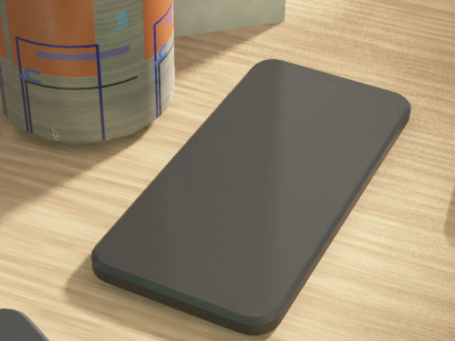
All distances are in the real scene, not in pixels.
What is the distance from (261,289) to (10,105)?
0.139 metres

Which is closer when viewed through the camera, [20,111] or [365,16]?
[20,111]

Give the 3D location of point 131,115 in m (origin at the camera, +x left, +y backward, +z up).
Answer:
(0.038, -0.448, 0.022)

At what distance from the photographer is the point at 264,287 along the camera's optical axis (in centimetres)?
38.2

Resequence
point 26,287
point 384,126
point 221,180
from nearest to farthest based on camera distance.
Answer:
point 26,287 → point 221,180 → point 384,126

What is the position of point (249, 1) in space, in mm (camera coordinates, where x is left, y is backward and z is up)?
(-10, -521, 79)

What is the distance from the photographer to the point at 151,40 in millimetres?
435

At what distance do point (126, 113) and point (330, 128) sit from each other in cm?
8.3

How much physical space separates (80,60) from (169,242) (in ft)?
0.263

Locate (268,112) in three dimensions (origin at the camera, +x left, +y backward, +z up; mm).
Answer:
(-17, -461, 24)

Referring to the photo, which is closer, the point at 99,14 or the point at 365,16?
the point at 99,14

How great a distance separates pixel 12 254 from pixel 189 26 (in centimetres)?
16.3

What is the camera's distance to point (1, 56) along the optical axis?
17.25 inches

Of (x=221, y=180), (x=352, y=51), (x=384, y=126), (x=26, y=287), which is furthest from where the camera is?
(x=352, y=51)

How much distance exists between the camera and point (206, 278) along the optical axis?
1.261 feet

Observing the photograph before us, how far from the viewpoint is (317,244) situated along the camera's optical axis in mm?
399

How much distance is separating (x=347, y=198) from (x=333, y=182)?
10 mm

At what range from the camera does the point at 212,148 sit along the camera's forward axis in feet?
1.448

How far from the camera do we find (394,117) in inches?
18.09

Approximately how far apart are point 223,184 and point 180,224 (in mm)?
28

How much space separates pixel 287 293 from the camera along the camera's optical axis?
38.0 cm

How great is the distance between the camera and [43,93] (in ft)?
1.427
